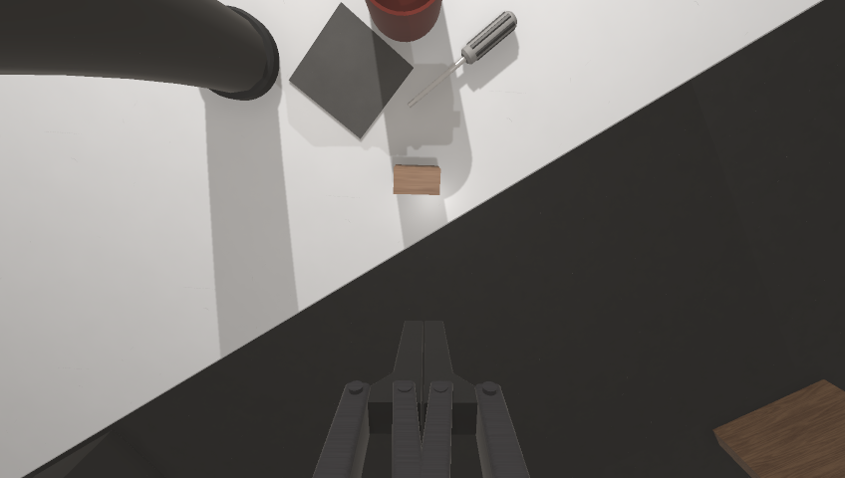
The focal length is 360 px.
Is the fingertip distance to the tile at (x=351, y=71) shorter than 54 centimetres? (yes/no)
Yes

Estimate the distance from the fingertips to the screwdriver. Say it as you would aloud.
Thirty-four centimetres

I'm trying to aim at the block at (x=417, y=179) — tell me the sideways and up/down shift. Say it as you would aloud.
Left one centimetre and up three centimetres

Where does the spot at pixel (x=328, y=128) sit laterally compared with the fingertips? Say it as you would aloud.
Left eleven centimetres

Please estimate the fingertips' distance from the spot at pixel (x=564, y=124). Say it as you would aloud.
Thirty-six centimetres

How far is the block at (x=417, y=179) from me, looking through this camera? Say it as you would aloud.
Thirty-nine centimetres

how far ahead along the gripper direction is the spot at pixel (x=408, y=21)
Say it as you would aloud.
Twenty-three centimetres

